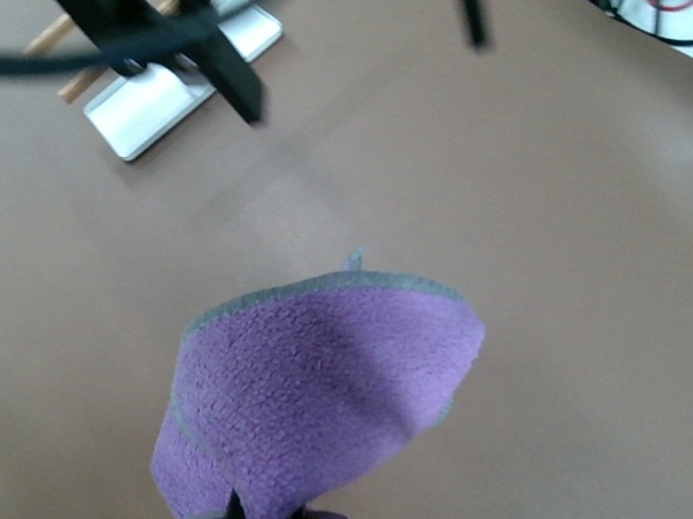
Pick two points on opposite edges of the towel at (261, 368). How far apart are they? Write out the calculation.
Real span ≈ 6.1 cm
Edge pixels: (201, 315), (373, 467)
Span in pixels = √((373 - 201)² + (467 - 315)²) = 230 px
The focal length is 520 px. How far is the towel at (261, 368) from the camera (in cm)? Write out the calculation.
Distance from the camera = focal length · real span / span in pixels = 520 · 6.1 / 230 = 13.8 cm
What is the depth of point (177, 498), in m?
0.151
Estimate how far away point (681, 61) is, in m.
0.479
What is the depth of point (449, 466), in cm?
41.8
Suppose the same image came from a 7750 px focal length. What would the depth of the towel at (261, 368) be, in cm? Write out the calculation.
Distance from the camera = focal length · real span / span in pixels = 7750 · 6.1 / 230 = 205.5 cm
